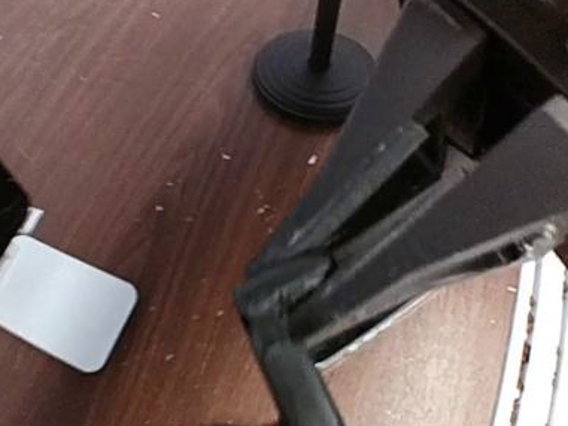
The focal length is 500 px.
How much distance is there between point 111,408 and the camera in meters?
0.287

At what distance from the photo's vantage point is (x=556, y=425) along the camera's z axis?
299mm

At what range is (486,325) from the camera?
33.6 cm

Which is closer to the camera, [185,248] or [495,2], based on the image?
[495,2]

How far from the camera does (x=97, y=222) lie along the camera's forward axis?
1.155 feet

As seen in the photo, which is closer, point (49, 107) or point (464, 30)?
point (464, 30)

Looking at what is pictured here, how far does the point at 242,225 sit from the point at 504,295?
0.665 ft

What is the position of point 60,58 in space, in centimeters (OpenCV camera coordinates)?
(-21.3, -15.1, 43.6)

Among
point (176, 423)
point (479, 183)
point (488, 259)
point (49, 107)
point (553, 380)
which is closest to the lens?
point (479, 183)

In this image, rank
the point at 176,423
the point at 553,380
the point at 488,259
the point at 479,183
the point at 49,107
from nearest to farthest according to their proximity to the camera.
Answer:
1. the point at 479,183
2. the point at 488,259
3. the point at 176,423
4. the point at 553,380
5. the point at 49,107

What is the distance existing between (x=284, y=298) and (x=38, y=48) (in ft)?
1.497

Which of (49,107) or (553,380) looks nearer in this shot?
(553,380)

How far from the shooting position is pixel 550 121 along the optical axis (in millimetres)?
82

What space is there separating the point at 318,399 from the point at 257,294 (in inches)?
1.01

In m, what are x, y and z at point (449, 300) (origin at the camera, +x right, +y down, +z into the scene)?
(0.119, 0.061, 0.343)

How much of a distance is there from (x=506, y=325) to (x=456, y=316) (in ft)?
0.133

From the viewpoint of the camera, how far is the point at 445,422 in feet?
0.983

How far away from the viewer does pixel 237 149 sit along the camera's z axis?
1.291ft

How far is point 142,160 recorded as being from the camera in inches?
15.04

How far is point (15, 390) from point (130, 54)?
1.022 feet

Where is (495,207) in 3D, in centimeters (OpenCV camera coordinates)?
(4.0, -0.1, 8.8)

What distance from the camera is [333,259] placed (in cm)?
10.7

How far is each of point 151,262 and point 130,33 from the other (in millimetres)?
249
